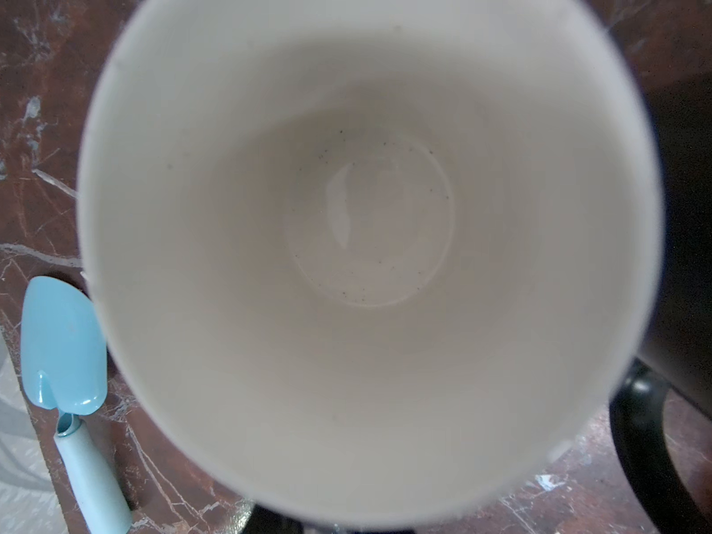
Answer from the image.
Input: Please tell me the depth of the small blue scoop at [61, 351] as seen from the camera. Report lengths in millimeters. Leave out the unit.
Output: 176
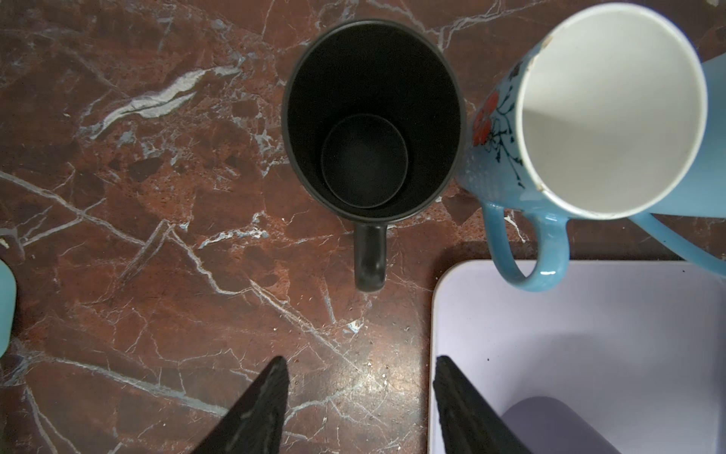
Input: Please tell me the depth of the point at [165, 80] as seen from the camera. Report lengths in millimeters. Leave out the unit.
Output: 197
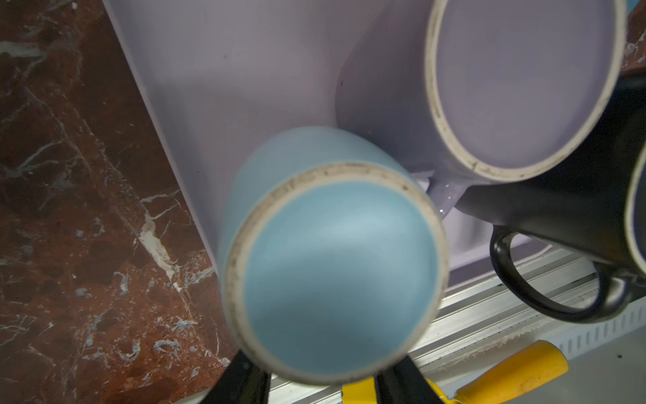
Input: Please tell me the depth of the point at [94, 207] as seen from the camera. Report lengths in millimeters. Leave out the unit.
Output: 139
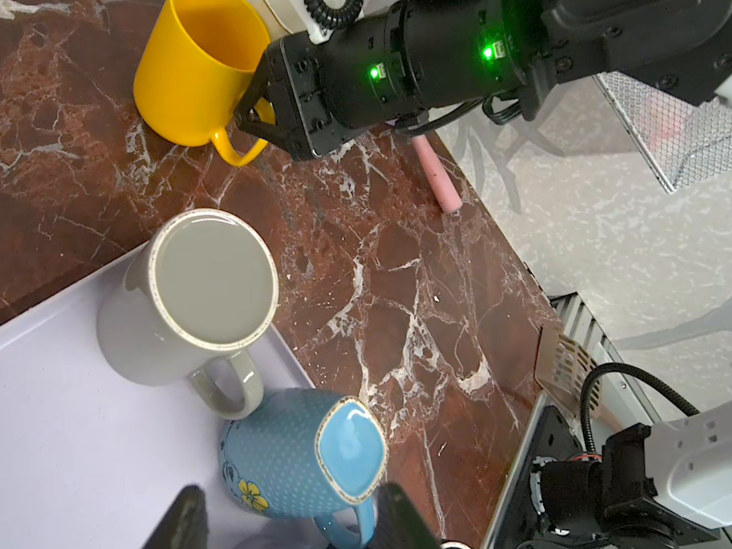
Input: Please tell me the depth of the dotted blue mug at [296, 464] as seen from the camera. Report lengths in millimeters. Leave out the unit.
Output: 259
